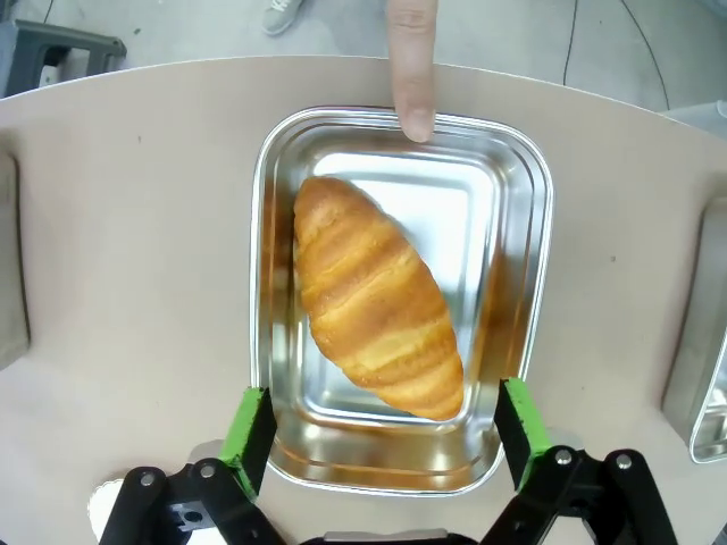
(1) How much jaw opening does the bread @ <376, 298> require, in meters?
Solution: 0.066 meters.
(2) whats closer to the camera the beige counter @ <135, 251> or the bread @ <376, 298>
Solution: The bread.
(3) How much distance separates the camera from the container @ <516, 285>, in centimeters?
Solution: 19.0 centimeters.
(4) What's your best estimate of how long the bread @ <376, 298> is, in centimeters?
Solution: 14.4 centimeters.
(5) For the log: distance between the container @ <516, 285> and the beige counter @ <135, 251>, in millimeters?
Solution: 225 millimeters.
